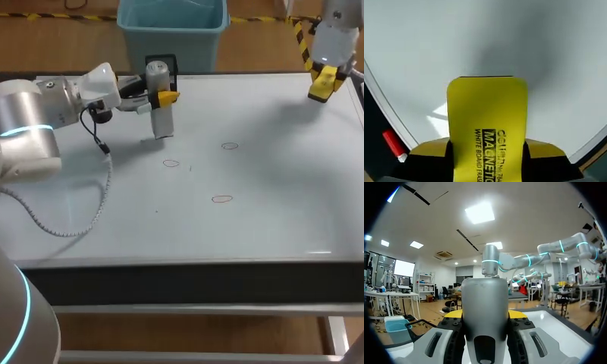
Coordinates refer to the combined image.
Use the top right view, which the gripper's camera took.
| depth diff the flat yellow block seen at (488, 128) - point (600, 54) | -8.0 centimeters |
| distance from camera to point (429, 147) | 9.0 centimeters |
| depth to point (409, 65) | 17.6 centimeters |
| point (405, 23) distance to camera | 16.8 centimeters |
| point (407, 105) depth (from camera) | 18.3 centimeters |
